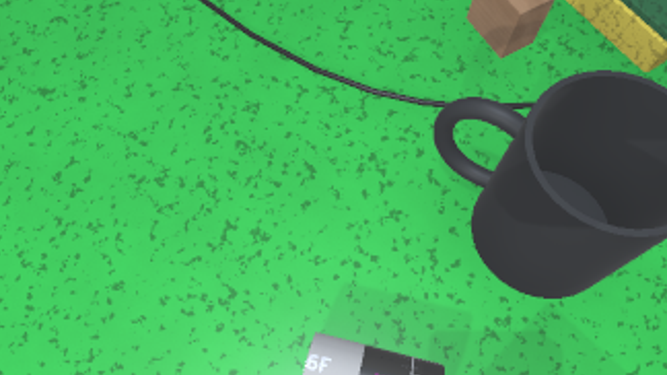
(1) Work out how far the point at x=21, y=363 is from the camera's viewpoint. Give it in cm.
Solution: 27.0 cm
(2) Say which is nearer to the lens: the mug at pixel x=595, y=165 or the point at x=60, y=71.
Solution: the mug at pixel x=595, y=165
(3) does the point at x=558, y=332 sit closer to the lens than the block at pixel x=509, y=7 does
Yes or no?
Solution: yes
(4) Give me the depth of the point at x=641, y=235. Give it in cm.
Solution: 21.3 cm
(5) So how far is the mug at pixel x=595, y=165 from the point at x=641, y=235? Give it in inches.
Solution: 3.6 in
